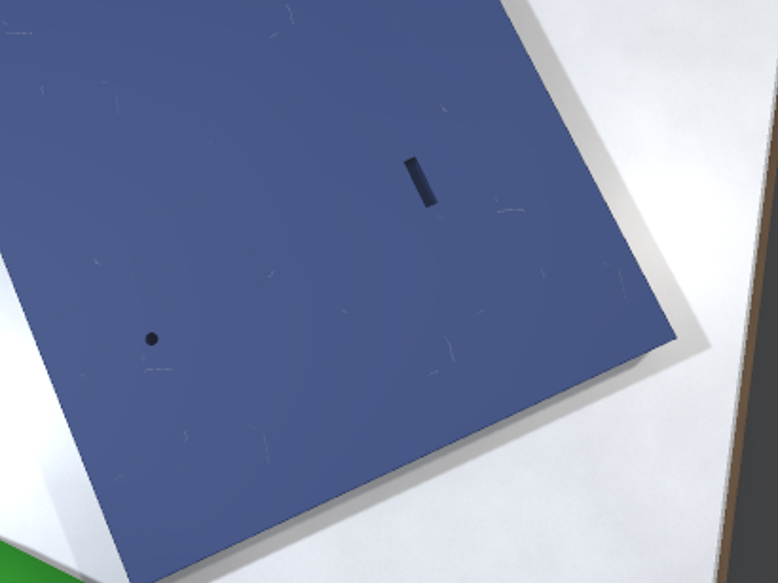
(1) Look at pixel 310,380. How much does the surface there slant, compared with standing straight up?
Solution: 90 deg
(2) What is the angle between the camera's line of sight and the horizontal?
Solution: 81 deg
